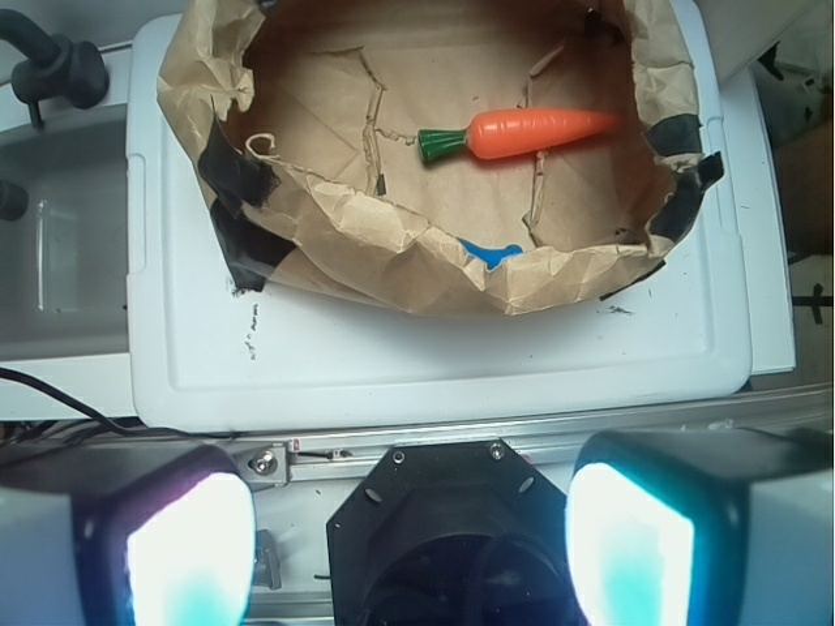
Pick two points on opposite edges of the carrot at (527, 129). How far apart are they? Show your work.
Physical size ~ 13.5 cm
Edge pixels: (420, 145), (618, 117)
Apparent size = sqrt((618 - 420)**2 + (145 - 117)**2) = 200 px
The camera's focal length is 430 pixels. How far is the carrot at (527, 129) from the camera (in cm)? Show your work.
Distance from the camera = focal length * physical size / apparent size = 430 * 13.5 / 200 = 29.0 cm
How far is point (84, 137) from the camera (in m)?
0.288
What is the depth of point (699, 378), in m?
0.275
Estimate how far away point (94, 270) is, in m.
0.284
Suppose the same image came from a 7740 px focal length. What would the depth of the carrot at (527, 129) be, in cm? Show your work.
Distance from the camera = focal length * physical size / apparent size = 7740 * 13.5 / 200 = 522.5 cm
